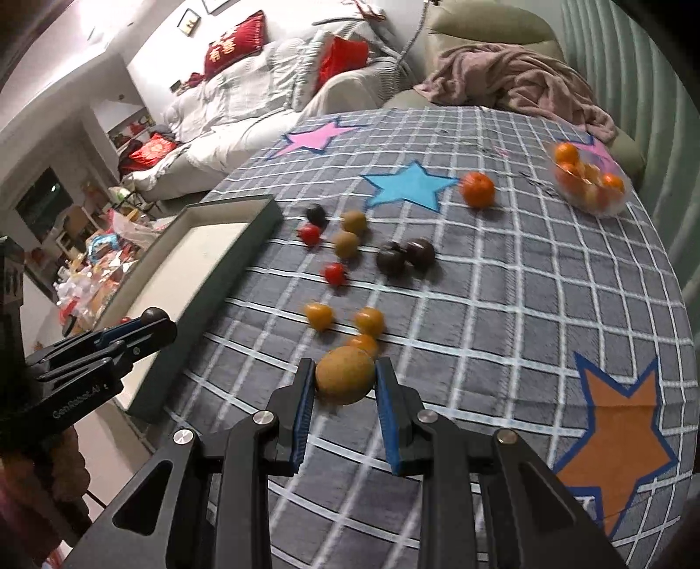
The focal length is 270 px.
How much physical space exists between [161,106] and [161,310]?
11.211 feet

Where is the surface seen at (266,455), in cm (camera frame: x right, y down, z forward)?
(-2.1, 4.3, 6.3)

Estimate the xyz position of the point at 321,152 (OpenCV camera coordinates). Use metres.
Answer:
(-0.039, -0.266, 0.435)

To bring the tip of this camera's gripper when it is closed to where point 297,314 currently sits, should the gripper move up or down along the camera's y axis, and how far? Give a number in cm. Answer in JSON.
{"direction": "up", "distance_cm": 2.3}

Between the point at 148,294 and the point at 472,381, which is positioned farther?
the point at 148,294

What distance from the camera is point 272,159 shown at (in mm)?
490

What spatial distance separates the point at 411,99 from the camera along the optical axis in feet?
2.393

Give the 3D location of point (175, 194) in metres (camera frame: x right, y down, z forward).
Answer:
(-1.453, -0.910, 1.881)

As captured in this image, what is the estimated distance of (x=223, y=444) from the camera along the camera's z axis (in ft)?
0.216

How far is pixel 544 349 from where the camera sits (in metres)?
0.149

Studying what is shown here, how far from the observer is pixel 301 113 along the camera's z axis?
968 mm

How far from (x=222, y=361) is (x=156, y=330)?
76mm

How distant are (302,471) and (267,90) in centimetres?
205.0

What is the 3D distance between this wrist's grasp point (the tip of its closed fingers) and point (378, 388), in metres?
0.026

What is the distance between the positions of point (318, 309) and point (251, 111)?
1.986 meters

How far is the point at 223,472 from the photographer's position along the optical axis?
0.051 m

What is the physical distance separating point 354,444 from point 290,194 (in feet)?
1.086

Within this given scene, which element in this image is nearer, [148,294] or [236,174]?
[148,294]

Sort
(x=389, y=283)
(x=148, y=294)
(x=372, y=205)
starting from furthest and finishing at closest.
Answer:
(x=148, y=294)
(x=372, y=205)
(x=389, y=283)

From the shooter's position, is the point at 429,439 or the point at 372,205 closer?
the point at 429,439

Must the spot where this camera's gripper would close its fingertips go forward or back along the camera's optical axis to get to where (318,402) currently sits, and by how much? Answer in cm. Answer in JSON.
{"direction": "forward", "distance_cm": 4.6}

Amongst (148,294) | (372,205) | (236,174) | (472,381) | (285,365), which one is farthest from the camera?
(236,174)

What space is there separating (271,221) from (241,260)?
6.5 cm

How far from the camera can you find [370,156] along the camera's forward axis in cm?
37.7

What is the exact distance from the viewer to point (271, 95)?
54.70 inches

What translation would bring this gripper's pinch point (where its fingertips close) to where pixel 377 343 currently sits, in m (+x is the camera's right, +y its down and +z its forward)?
(0.024, -0.005, 0.062)

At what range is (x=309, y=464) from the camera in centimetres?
15.0
